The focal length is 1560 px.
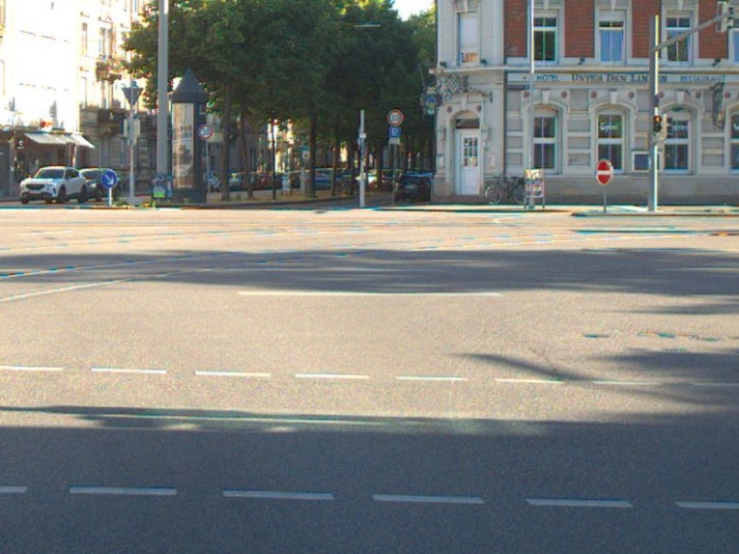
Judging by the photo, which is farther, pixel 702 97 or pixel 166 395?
pixel 702 97

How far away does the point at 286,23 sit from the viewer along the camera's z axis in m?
69.1

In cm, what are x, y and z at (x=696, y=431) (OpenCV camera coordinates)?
(183, 82, 923)

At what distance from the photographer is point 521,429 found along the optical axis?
29.6ft

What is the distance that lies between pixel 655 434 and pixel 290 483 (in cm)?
251

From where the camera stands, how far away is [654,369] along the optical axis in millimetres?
11740

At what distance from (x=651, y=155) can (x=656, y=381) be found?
44.1 meters

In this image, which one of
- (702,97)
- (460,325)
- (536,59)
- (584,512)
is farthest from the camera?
(536,59)

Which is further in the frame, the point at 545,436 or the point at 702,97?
the point at 702,97

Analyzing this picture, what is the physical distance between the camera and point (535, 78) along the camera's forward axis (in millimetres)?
58542

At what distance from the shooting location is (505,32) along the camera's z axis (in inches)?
2301

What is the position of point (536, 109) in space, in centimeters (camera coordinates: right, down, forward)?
(617, -598, 5908)

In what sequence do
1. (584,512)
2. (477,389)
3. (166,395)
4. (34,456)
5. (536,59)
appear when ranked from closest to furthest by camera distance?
(584,512) → (34,456) → (166,395) → (477,389) → (536,59)

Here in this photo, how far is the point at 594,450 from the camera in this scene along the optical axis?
8.60m

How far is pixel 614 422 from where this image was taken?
30.8 feet

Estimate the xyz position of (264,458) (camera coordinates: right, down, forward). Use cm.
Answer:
(-53, 87, 790)

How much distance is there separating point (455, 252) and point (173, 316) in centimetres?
1001

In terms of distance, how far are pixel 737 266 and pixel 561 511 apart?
15324 millimetres

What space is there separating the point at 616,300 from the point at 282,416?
27.5 feet

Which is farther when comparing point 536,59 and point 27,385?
point 536,59

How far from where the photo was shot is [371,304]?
1593 cm

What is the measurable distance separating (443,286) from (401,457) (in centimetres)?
1016

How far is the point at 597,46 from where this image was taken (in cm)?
5898
